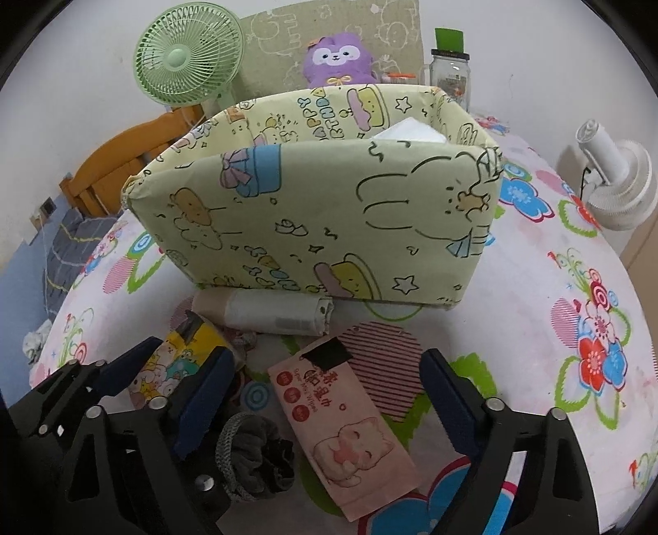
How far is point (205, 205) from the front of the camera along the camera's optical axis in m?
0.102

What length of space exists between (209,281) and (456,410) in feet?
0.547

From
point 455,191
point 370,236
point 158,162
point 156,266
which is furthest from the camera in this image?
point 156,266

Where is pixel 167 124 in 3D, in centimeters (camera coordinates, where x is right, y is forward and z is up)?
(-43.7, 48.9, 43.2)

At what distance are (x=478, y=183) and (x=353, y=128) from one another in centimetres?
15.7

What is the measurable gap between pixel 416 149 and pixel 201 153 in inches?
6.63

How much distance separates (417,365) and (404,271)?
5.0 cm

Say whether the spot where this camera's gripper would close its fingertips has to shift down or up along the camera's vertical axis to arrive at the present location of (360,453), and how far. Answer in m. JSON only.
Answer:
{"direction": "down", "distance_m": 0.038}

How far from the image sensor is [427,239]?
9.8 centimetres

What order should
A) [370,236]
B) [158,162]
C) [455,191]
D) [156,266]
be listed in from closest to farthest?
[455,191] < [370,236] < [158,162] < [156,266]

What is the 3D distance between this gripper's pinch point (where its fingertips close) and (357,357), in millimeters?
16

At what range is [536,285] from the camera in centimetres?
13.4

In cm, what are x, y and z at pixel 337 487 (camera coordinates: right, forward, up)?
(0.4, 8.4, -9.0)

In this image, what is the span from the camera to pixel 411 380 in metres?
0.117

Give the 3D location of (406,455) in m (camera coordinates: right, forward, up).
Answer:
(0.035, 0.087, -0.075)

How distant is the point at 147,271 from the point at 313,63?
0.452m

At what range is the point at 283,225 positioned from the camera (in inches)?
4.24

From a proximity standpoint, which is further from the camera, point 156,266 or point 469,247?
point 156,266

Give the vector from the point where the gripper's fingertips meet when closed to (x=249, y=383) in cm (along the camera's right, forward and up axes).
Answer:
(-4.5, 0.0, -2.0)

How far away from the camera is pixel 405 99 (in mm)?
160

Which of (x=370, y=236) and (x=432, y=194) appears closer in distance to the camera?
(x=432, y=194)

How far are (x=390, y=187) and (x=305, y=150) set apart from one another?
1.26 inches

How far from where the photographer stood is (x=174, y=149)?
13.9 centimetres

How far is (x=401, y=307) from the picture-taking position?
144mm

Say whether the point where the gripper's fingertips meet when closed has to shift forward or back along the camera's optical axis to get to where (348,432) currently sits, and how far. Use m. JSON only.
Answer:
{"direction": "back", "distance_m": 0.031}

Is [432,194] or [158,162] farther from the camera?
[158,162]

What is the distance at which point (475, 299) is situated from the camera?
13.8 centimetres
